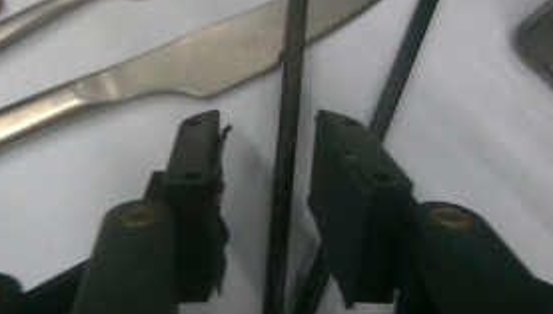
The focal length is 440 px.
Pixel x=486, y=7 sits 0.15 m from the camera.
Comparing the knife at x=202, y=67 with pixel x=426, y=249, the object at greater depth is the knife at x=202, y=67.
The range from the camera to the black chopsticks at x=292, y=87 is 0.13 m.
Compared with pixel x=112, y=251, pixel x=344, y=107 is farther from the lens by 0.07 m.
